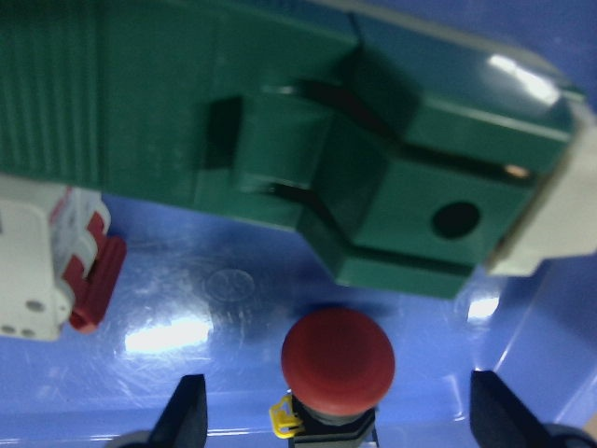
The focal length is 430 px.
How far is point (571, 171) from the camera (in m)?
0.080
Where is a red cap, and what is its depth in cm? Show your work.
Pixel: (339, 366)
Edge pixels: (282, 362), (394, 362)
Span in the image = 394 − 282 = 112 px
True span ≈ 3.7 cm
Depth = focal length × true span / span in the image = 430 × 3.7 / 112 = 14.2 cm
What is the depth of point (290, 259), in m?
0.144
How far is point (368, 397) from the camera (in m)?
0.136
